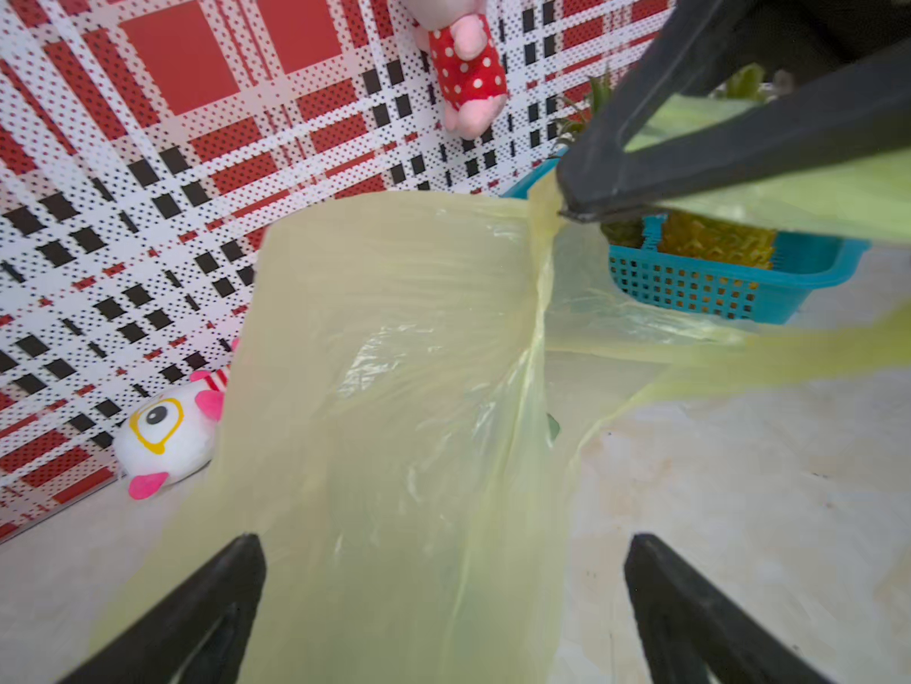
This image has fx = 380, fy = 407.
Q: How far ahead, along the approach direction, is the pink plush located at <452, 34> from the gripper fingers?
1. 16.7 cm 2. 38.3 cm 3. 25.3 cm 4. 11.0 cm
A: 2
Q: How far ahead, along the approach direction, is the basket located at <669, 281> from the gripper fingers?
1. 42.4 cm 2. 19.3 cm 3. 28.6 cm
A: 3
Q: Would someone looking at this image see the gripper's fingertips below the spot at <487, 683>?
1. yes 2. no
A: 2
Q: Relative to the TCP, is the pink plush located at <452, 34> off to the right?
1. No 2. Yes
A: 2
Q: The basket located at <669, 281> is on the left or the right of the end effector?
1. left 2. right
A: 2
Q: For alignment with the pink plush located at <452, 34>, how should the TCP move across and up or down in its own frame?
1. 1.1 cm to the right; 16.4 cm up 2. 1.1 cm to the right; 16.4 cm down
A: 1
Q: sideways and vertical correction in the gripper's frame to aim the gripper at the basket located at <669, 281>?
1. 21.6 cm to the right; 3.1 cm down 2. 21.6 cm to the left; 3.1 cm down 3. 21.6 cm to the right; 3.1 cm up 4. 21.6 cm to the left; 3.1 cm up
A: 1
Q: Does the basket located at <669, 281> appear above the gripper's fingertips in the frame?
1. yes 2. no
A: 1
